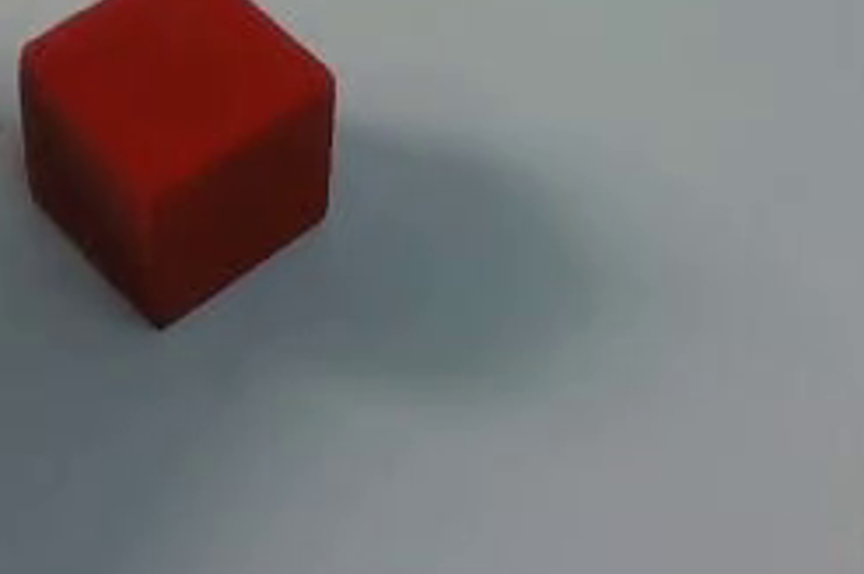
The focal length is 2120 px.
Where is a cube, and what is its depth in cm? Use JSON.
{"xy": [180, 134], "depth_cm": 44.1}
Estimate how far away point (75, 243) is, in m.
0.482
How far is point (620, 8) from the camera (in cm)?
53.4
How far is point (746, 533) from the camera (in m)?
0.438
